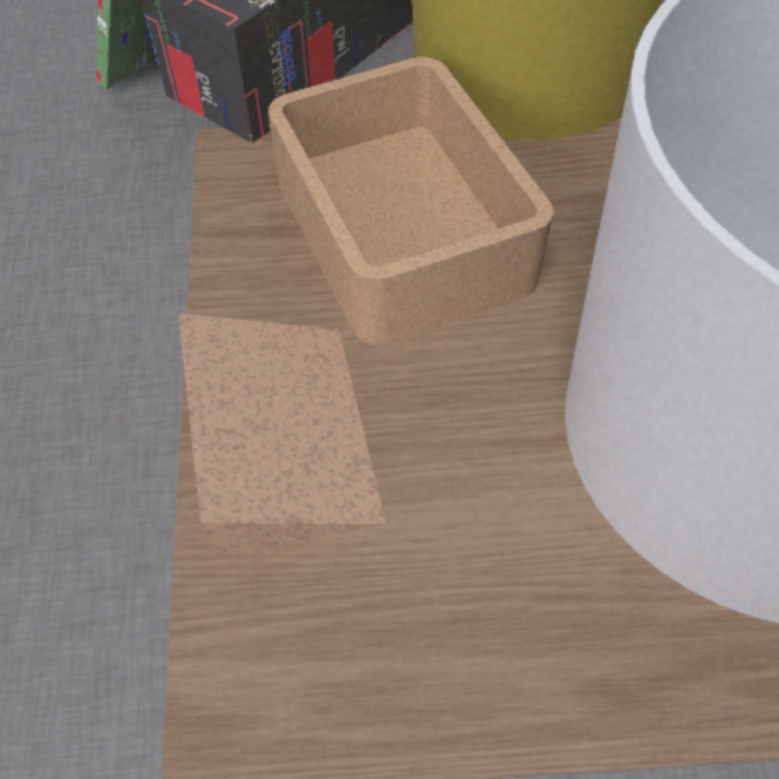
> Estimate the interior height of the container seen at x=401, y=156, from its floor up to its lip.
Roughly 3.4 cm
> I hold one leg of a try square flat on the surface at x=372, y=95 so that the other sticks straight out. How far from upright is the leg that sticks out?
Roughly 90°
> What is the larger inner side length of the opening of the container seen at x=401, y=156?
Roughly 10.8 cm
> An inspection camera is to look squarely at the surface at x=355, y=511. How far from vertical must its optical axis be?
Roughly 24°
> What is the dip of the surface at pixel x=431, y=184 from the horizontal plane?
Roughly 0°
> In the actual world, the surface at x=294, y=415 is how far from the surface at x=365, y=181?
Roughly 13.5 cm
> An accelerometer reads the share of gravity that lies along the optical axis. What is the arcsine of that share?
Roughly 55°
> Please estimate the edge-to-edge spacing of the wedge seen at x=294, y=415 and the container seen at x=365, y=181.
Roughly 0.5 cm
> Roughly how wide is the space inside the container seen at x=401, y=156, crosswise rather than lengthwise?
Roughly 7.2 cm
